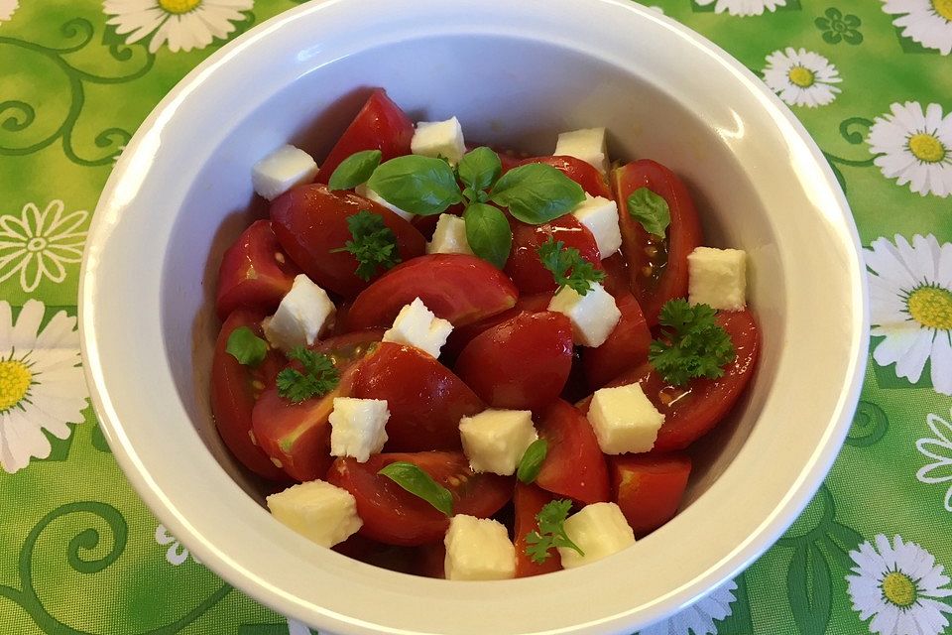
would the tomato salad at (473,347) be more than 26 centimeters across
no
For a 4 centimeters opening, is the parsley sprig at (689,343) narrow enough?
yes
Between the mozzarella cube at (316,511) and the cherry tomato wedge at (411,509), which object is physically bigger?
the cherry tomato wedge
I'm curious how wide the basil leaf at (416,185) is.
1.5 centimeters
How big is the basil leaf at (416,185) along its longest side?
2.5 centimeters
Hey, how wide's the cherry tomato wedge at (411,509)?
2.2 centimeters
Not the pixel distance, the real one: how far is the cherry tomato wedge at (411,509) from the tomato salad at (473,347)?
4.6 centimeters
